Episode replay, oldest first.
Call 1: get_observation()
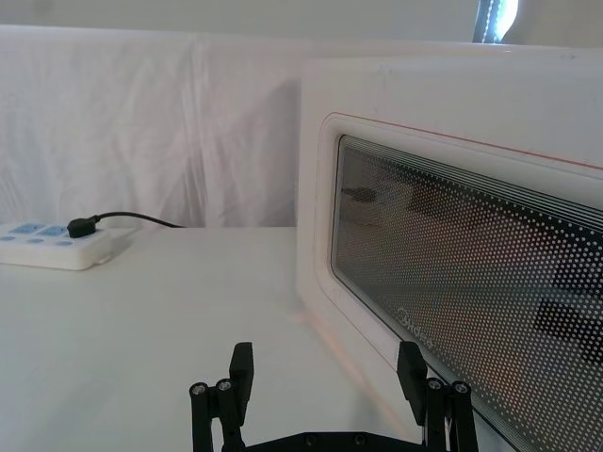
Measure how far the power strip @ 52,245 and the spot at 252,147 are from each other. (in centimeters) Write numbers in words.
thirty-three centimetres
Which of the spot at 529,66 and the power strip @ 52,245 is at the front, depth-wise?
the spot at 529,66
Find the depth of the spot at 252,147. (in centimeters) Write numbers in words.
sixty-five centimetres
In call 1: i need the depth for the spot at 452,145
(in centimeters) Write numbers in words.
nineteen centimetres
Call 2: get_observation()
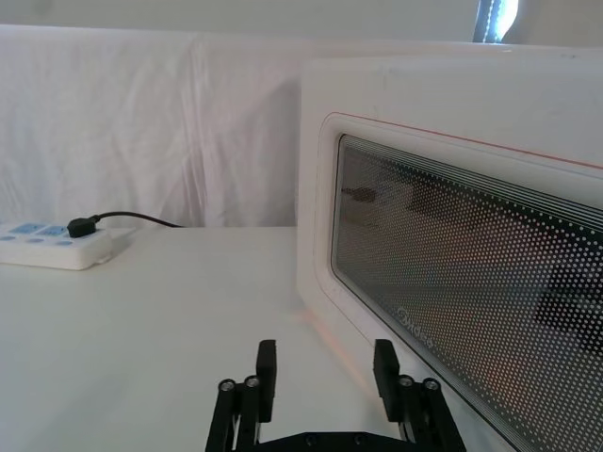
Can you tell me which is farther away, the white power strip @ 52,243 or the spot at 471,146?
the white power strip @ 52,243
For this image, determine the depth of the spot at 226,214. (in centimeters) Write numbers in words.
sixty-nine centimetres
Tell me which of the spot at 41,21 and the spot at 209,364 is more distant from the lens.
the spot at 41,21
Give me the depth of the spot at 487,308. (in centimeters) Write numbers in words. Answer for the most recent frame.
nineteen centimetres
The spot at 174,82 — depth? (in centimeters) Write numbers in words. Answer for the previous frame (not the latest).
sixty centimetres
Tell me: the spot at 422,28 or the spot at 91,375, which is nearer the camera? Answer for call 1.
the spot at 91,375
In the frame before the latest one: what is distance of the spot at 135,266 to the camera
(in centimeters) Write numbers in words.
forty-nine centimetres
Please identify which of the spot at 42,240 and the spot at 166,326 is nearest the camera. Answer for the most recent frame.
the spot at 166,326
